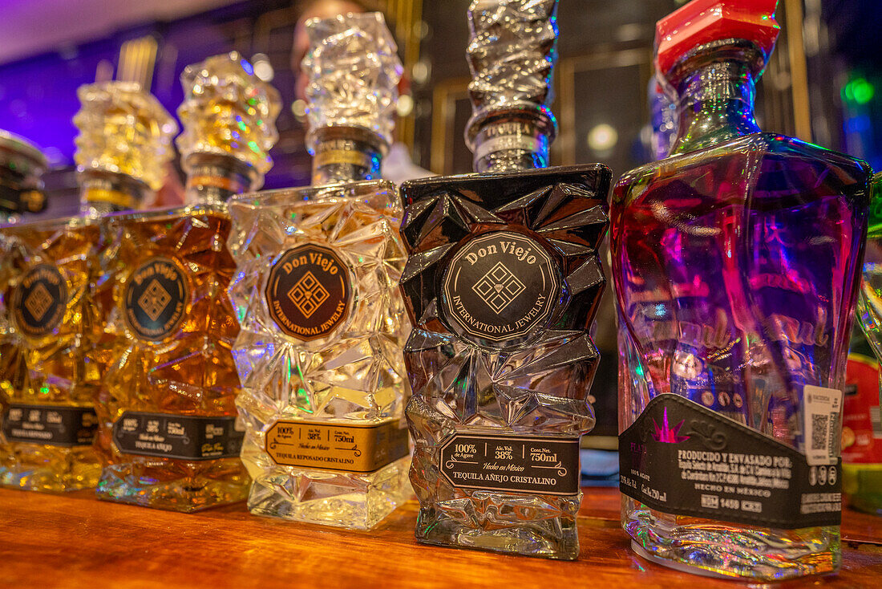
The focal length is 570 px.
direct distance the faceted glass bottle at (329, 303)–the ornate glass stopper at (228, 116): 169 mm
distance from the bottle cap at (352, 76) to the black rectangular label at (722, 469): 284 mm
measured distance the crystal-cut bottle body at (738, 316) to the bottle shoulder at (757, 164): 59 mm
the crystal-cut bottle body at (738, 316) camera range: 222 mm
